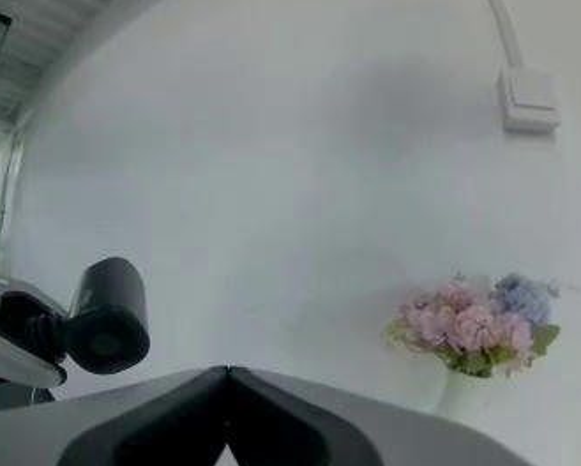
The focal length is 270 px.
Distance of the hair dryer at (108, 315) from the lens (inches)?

approx. 6.7 in

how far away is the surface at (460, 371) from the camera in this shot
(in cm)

approx. 27.7 cm

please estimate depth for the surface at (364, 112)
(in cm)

approx. 47.1 cm

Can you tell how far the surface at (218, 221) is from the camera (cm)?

approx. 59.0 cm

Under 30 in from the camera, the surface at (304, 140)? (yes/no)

yes

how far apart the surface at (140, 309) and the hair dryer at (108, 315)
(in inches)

approx. 1.2 in

